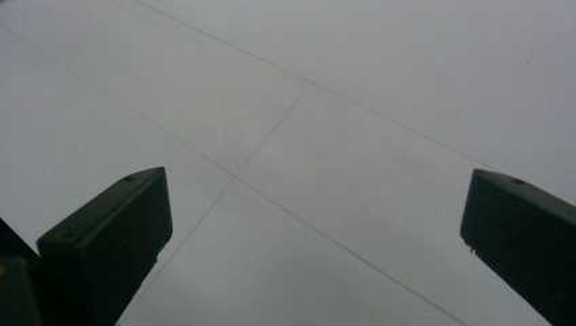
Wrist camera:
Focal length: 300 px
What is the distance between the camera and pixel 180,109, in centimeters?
22.5 centimeters
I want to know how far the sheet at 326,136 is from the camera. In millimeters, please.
205 millimeters
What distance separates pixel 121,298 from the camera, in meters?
0.066 meters
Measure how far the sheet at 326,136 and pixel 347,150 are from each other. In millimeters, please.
17 millimeters
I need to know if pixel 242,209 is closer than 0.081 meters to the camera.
No
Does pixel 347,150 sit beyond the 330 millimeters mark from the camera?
No
